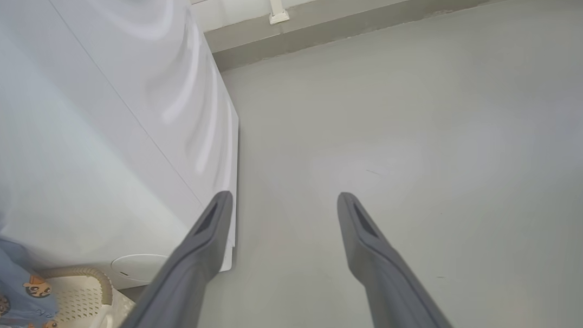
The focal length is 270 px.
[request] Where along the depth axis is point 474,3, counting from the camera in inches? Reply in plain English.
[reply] Along the camera's viewing axis, point 474,3 is 35.5 in out.
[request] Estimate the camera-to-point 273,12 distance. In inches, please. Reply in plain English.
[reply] Measured from the camera, point 273,12 is 39.3 in away.
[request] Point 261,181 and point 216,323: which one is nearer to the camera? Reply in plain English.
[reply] Between point 261,181 and point 216,323, the one closer to the camera is point 216,323.
